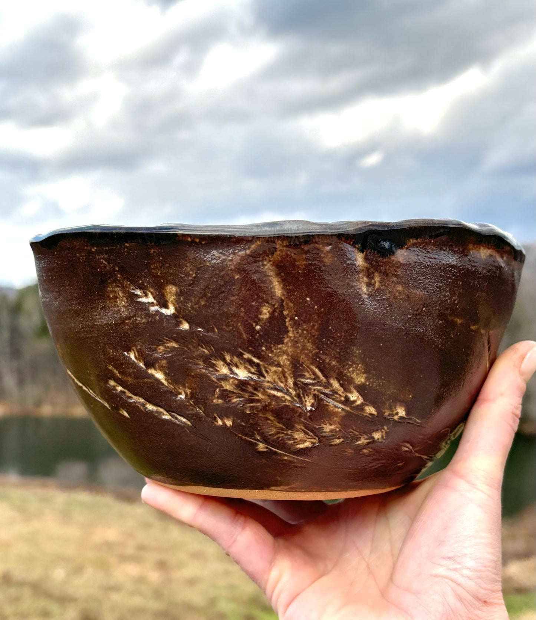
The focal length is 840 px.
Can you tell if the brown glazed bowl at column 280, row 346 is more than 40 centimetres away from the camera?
no
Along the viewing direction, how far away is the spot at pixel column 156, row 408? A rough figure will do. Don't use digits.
thirty-four centimetres
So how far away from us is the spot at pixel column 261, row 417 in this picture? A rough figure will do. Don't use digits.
thirty-three centimetres
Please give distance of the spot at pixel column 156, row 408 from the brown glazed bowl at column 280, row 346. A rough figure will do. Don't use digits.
six centimetres
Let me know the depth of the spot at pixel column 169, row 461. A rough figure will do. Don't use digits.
thirty-six centimetres
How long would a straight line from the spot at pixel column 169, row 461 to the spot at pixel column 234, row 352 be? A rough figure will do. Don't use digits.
seven centimetres
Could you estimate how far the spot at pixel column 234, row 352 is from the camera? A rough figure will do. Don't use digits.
thirty-two centimetres
